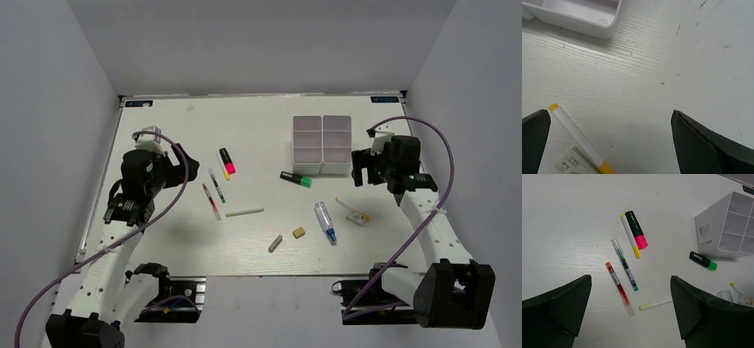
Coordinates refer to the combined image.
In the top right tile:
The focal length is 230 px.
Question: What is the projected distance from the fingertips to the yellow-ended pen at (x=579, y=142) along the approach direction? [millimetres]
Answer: about 43 millimetres

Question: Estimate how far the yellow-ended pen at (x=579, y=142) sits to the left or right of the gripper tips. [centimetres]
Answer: 4.3 centimetres left

